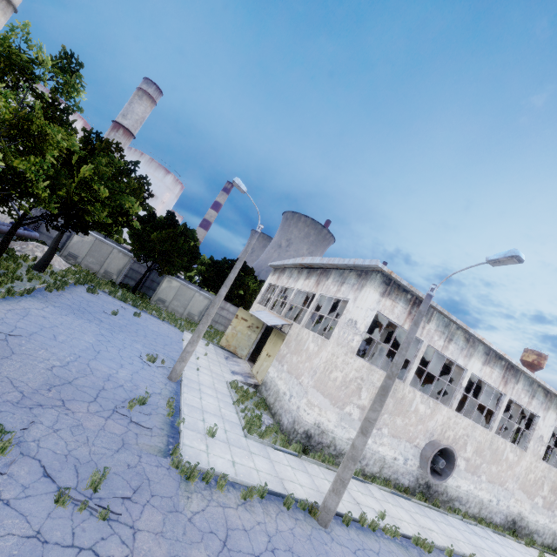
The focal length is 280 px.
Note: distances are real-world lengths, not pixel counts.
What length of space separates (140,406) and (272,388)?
9.42 m

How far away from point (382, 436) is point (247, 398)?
777 cm

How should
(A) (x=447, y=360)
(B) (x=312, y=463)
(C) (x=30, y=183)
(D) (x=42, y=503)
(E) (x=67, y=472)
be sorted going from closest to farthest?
(D) (x=42, y=503)
(E) (x=67, y=472)
(C) (x=30, y=183)
(B) (x=312, y=463)
(A) (x=447, y=360)

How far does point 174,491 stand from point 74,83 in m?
14.2

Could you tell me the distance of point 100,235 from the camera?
1195 inches

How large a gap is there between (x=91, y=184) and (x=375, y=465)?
21.3 m

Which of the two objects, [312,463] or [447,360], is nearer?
[312,463]

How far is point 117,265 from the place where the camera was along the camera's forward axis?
27797 mm

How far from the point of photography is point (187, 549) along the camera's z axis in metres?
5.88

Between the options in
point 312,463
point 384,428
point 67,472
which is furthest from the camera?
point 384,428

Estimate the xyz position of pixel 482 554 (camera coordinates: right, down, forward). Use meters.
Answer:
(9.87, 13.36, 13.47)

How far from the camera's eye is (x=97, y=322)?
51.5 ft

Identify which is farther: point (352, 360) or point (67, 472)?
point (352, 360)

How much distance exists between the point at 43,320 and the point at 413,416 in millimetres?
19441

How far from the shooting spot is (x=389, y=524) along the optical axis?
10.7 meters

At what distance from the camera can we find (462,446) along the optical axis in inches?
677

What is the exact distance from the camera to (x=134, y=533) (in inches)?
221

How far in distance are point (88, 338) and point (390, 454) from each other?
1680 cm

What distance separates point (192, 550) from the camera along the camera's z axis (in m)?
5.92

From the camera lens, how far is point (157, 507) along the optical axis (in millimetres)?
6445

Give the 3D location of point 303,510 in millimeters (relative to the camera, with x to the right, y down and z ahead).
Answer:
(825, 7710, 9258)

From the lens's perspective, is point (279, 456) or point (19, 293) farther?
point (19, 293)

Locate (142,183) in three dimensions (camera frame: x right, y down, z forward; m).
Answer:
(-10.45, -7.31, 21.36)
